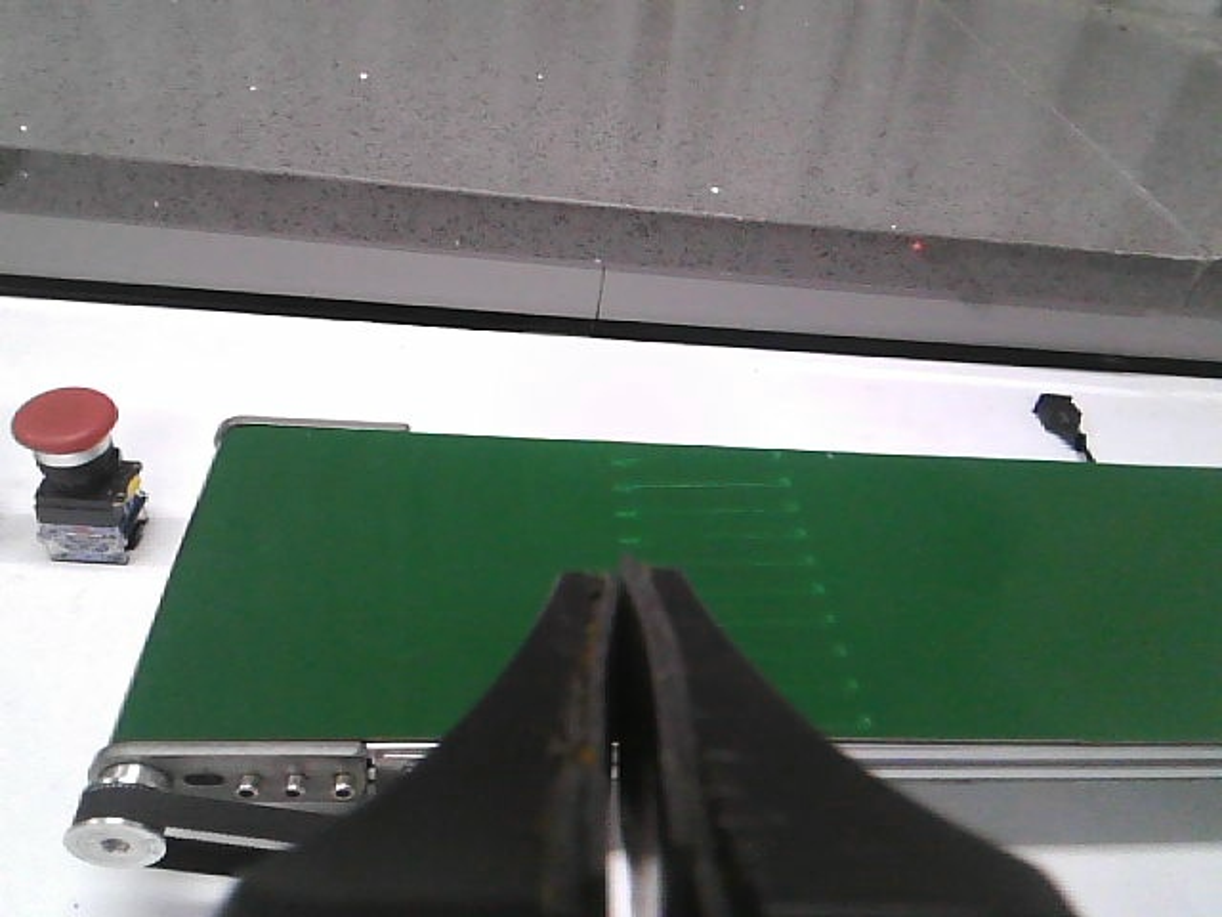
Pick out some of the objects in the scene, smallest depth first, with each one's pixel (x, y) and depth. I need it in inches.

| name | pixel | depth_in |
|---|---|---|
| green board | [323, 583] | 13.7 |
| red emergency stop button | [62, 425] | 15.2 |
| black cable connector | [1058, 415] | 23.6 |

